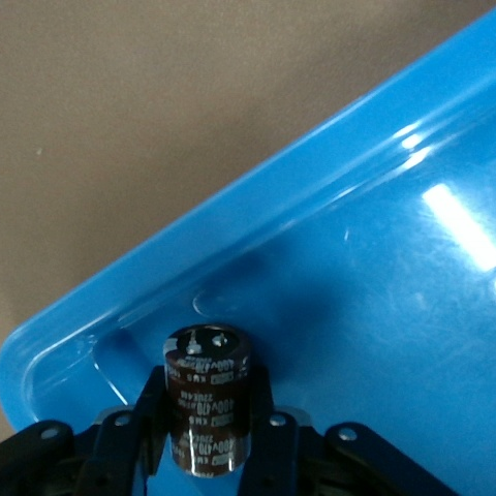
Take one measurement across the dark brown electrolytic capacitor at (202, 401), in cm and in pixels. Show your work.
Physical size ~ 2.6 cm
Edge pixels: (172, 401), (249, 401)
Size in pixels = 249 - 172 = 77 px
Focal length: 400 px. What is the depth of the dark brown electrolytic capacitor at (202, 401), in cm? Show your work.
Distance = focal length * physical size / size in pixels = 400 * 2.6 / 77 = 13.5 cm
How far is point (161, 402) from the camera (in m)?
0.14
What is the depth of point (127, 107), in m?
0.13
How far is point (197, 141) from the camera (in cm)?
13.2
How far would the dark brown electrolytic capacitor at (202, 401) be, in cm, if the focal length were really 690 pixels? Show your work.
Distance = focal length * physical size / size in pixels = 690 * 2.6 / 77 = 23.3 cm
